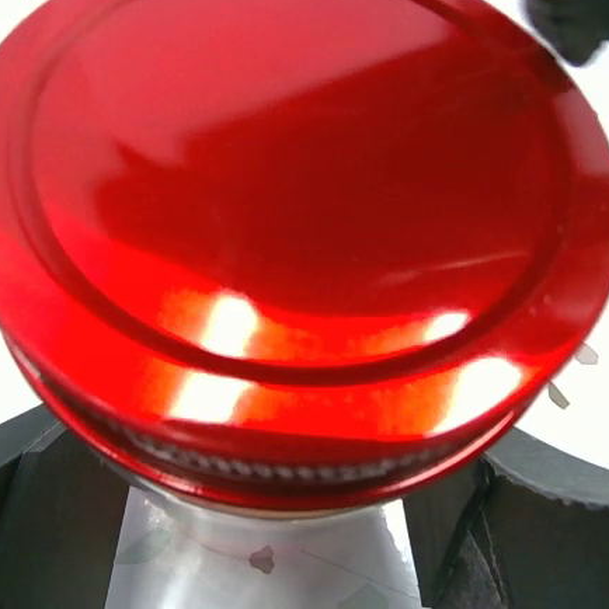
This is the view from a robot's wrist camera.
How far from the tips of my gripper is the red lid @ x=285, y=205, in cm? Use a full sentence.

The gap from the gripper tips to the red lid @ x=285, y=205 is around 10.4 centimetres.

